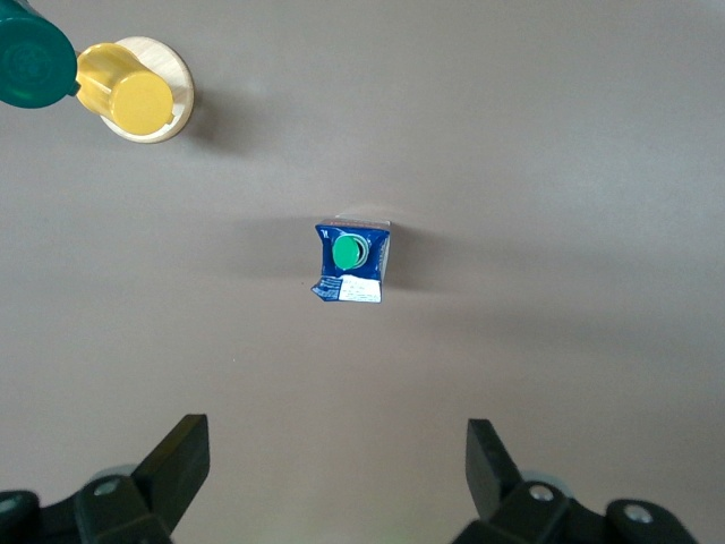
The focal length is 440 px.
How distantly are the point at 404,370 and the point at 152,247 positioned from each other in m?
0.399

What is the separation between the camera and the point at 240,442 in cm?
66.7

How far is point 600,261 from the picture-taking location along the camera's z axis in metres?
0.598

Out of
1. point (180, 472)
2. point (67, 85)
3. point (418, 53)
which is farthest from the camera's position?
point (418, 53)

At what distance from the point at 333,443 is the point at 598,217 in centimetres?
49.7

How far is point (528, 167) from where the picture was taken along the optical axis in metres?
0.579

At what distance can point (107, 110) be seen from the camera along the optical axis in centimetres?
43.1

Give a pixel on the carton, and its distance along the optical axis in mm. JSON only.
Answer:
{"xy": [352, 261], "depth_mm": 399}

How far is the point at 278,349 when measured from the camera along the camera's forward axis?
63.8 centimetres

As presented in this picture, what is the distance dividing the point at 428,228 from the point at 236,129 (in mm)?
290

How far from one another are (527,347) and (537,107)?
0.325m

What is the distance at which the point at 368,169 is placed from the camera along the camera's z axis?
58.8cm

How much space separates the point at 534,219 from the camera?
1.939ft

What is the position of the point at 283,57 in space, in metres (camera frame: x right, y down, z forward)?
(-0.107, -0.285, 0.566)

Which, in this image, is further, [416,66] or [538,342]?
[538,342]

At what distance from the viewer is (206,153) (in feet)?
1.940

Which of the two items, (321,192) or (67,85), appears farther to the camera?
(321,192)

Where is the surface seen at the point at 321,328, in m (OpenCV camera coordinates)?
(-0.064, 0.073, 0.629)
